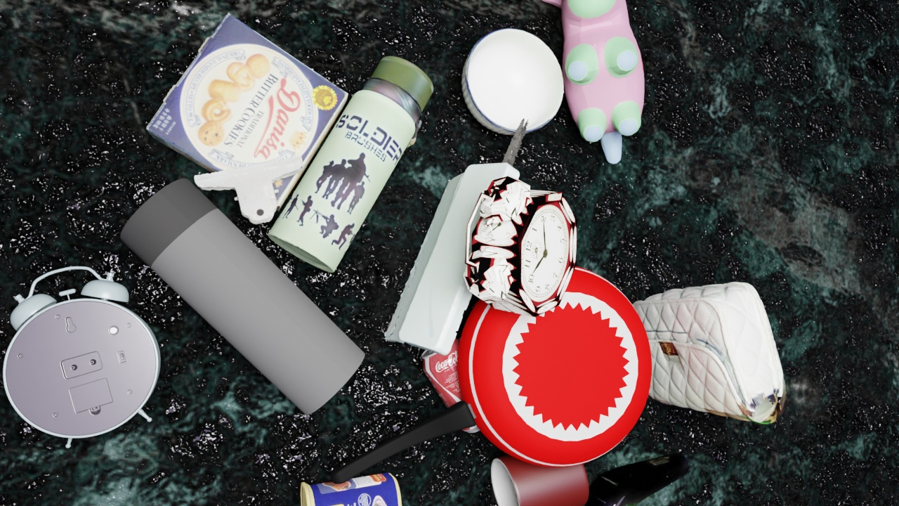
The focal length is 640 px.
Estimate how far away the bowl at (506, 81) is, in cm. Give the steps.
Endpoints: (512, 28), (512, 134)
Actual span ≈ 12.2 cm
Span in pixels = 134 - 28 = 106 px
Distance = focal length × actual span / span in pixels = 640 × 12.2 / 106 = 73.7 cm
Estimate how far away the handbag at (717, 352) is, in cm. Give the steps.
Endpoints: (634, 303), (775, 420)
Actual span ≈ 20.2 cm
Span in pixels = √((775 - 634)² + (420 - 303)²) = 183 px
Distance = focal length × actual span / span in pixels = 640 × 20.2 / 183 = 70.6 cm
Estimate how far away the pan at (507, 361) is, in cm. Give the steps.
Endpoints: (334, 480), (632, 305)
Actual span ≈ 34.7 cm
Span in pixels = √((632 - 334)² + (480 - 305)²) = 346 px
Distance = focal length × actual span / span in pixels = 640 × 34.7 / 346 = 64.2 cm
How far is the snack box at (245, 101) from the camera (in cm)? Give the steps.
Endpoints: (186, 70), (313, 156)
Actual span ≈ 15.6 cm
Span in pixels = √((313 - 186)² + (156 - 70)²) = 153 px
Distance = focal length × actual span / span in pixels = 640 × 15.6 / 153 = 65.3 cm
